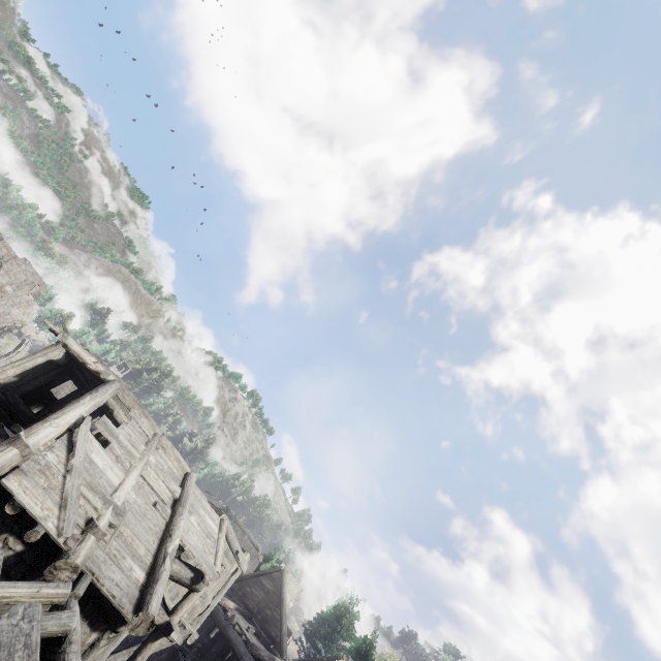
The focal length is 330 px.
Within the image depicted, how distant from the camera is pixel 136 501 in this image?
9672 mm

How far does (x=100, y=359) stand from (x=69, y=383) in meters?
3.67

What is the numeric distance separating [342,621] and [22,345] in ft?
157

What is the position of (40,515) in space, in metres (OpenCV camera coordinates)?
(-5.93, 3.79, 6.76)

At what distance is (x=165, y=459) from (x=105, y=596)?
18.3ft

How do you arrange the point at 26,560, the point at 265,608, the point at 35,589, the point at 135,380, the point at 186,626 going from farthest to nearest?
the point at 135,380 → the point at 265,608 → the point at 186,626 → the point at 26,560 → the point at 35,589

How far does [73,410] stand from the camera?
935 centimetres

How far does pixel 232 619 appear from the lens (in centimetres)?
1780

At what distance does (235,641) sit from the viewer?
54.2 ft

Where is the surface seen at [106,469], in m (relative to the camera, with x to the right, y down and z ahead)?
(-6.31, 3.92, 9.32)

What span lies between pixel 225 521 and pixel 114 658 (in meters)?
5.03

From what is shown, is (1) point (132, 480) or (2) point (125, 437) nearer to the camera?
(1) point (132, 480)

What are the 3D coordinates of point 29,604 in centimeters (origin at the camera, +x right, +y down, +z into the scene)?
(-349, 318, 383)

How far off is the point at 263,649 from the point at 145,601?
1312 centimetres

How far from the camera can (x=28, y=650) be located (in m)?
3.31

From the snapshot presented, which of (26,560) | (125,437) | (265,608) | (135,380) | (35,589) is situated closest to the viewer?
(35,589)

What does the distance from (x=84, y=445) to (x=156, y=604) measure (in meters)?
4.32

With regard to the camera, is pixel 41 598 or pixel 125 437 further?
pixel 125 437

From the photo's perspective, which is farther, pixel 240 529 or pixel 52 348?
pixel 240 529

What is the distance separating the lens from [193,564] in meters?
13.0

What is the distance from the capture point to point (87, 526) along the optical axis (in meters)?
7.54

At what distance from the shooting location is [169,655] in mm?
17328

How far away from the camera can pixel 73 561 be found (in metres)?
6.68
